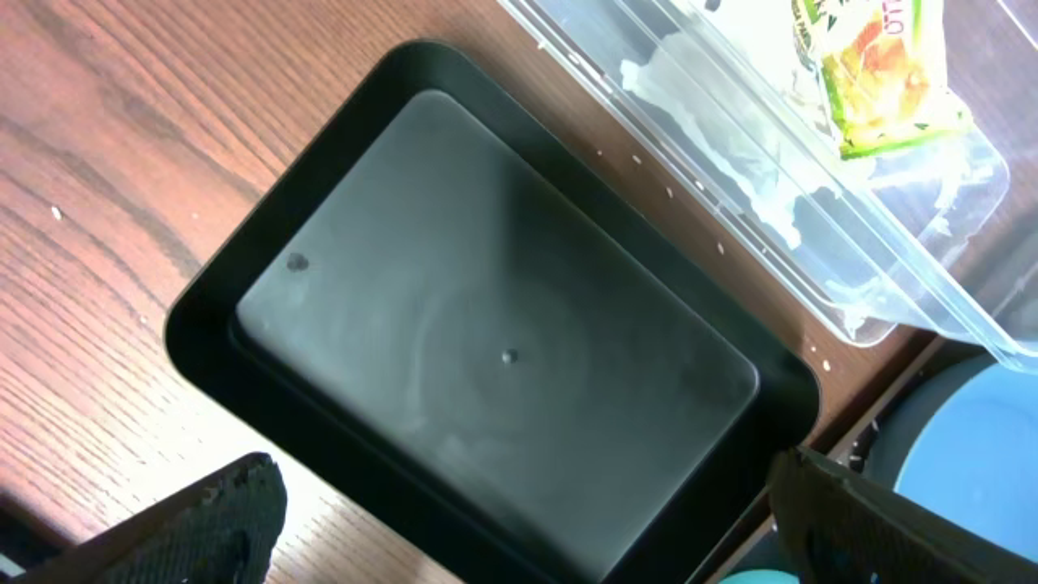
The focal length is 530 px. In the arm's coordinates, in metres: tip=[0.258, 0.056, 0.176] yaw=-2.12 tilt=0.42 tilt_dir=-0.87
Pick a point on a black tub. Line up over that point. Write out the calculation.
Black tub: pixel (488, 343)
Going straight down, the gripper lands at: (472, 339)
Gap right in the image ≈ 0.009 m
Gap up in the image ≈ -0.003 m
Image right, in the arm's axes = (cos(yaw), sin(yaw)) = (cos(-2.12), sin(-2.12)) = (-0.522, -0.853)
Image up, in the arm's axes = (-sin(yaw), cos(yaw)) = (0.853, -0.522)
Move = gap right * image right + gap up * image up = 0.009 * (-0.522, -0.853) + (-0.003) * (0.853, -0.522) = (-0.007, -0.006) m
New position = tip + move = (0.258, 0.056) + (-0.007, -0.006) = (0.251, 0.050) m
Distance to move = sqrt((-0.007)^2 + (-0.006)^2) = 0.009 m
Lined up before moving (within 0.02 m)? 0.009 < 0.02, so yes
